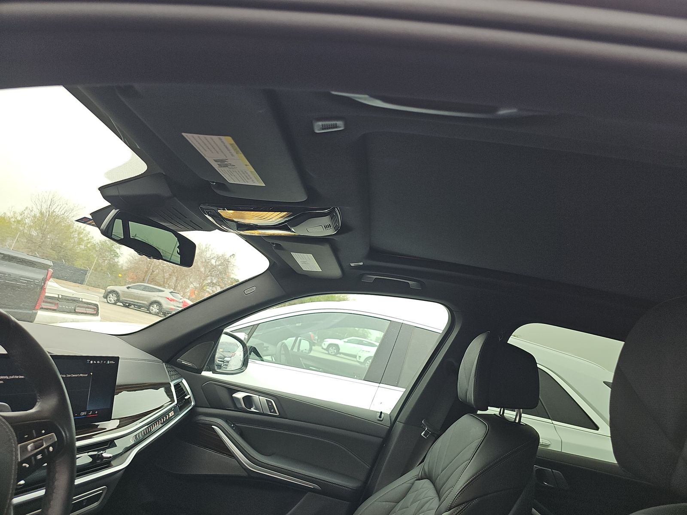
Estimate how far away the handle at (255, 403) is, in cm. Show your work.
Opposite edges: (232, 398), (277, 408)
Actual span ≈ 16.7 cm
Span in the image = sqrt((277 - 232)^2 + (408 - 398)^2) = 46 px
Focal length ≈ 460 px
Depth = focal length * actual span / span in the image = 460 * 16.7 / 46 = 167.0 cm
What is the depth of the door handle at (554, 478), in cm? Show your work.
Opposite edges: (535, 475), (567, 482)
Actual span ≈ 11.2 cm
Span in the image = sqrt((567 - 535)^2 + (482 - 475)^2) = 33 px
Depth = focal length * actual span / span in the image = 460 * 11.2 / 33 = 156.1 cm
